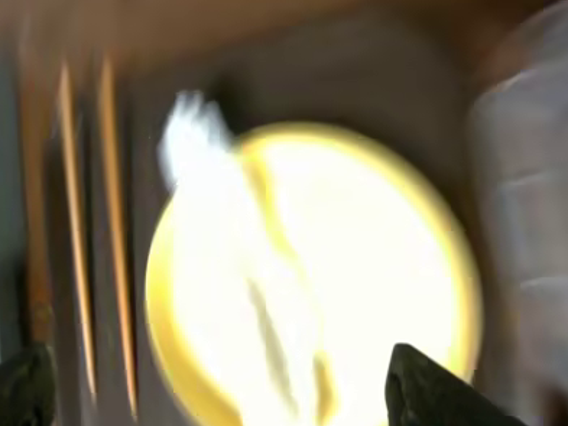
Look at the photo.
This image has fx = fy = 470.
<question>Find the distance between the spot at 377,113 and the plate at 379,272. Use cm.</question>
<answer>8.2 centimeters</answer>
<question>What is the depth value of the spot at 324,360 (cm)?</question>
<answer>26.3 centimeters</answer>
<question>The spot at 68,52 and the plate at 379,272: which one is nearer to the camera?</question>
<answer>The plate at 379,272</answer>
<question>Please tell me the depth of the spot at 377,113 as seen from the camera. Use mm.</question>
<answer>251 millimeters</answer>
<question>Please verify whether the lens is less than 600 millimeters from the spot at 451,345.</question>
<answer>Yes</answer>
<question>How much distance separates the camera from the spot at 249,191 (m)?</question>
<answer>0.277 meters</answer>
